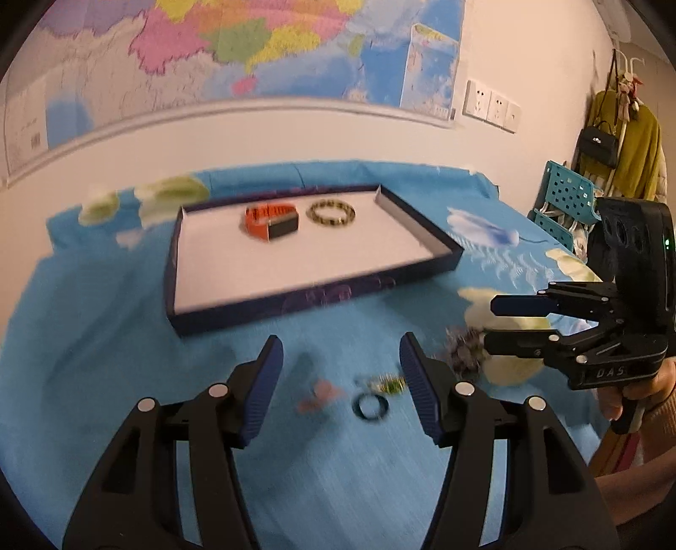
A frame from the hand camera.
**Question:** In terms of depth, which comes first from the camera: the point at (305, 337) or the point at (369, 121)? Answer in a sentence.
**Answer:** The point at (305, 337) is closest.

**Question:** What's the distance to the point at (322, 49) from the camera position? Tell me briefly.
**Answer:** Around 291 mm.

**Question:** Work out how far the point at (507, 151) is from the camera's viewpoint. Tell me briefly.
**Answer:** Roughly 585 mm.

**Question:** Tell me the distance between the camera and the point at (521, 387). Answer in a sentence.
**Answer:** I'd estimate 169 mm.

**Question:** The point at (459, 277) further away than the point at (460, 73)? True or false?
**Answer:** False

